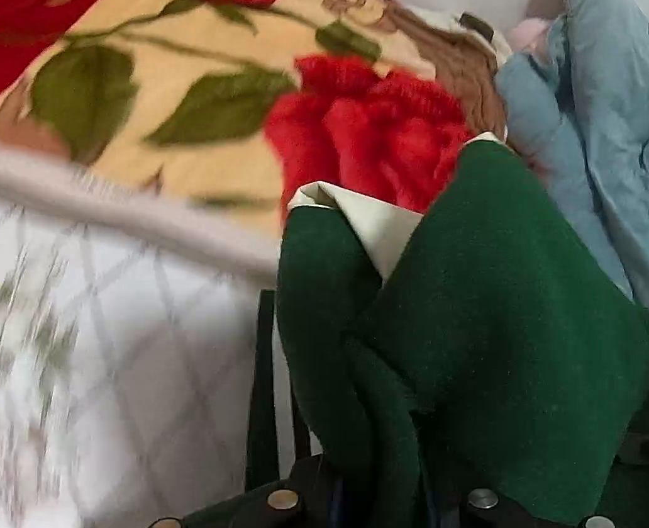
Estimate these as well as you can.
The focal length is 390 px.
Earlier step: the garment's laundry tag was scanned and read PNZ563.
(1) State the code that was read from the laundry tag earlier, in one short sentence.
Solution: The laundry tag read PNZ563.
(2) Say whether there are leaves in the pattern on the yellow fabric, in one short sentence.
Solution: Yes, the yellow fabric has leaves in its pattern.
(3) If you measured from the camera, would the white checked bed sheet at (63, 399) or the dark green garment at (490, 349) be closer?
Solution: the dark green garment
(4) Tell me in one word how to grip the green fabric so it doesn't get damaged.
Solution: Gently
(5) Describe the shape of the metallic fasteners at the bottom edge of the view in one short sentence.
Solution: They are round.
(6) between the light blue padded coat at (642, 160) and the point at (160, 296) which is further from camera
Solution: the light blue padded coat at (642, 160)
